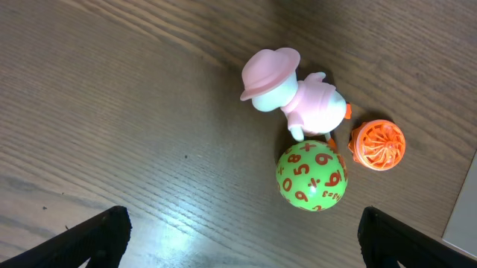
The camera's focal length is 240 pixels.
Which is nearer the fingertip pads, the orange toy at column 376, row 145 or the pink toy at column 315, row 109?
The pink toy
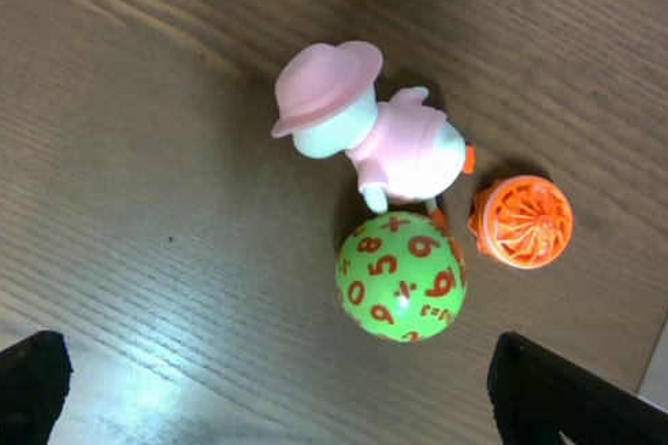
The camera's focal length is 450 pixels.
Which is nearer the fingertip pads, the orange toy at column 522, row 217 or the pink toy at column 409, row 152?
The pink toy
